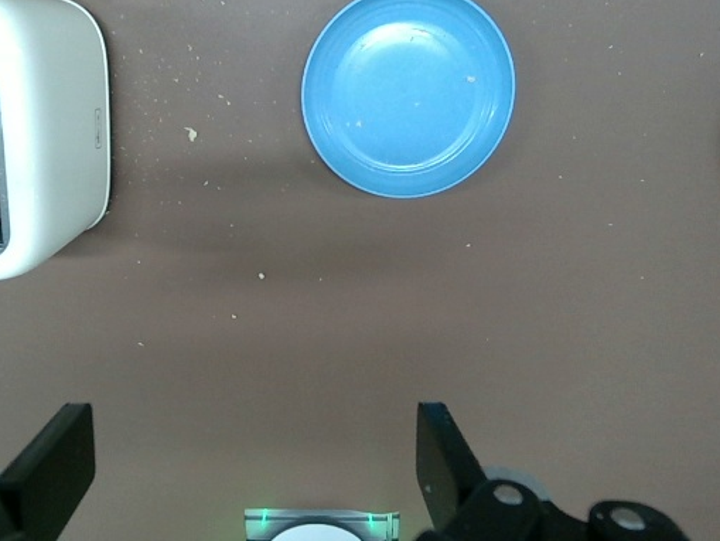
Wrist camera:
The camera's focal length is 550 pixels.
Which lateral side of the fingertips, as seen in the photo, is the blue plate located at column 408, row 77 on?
right
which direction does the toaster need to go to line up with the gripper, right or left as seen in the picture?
right
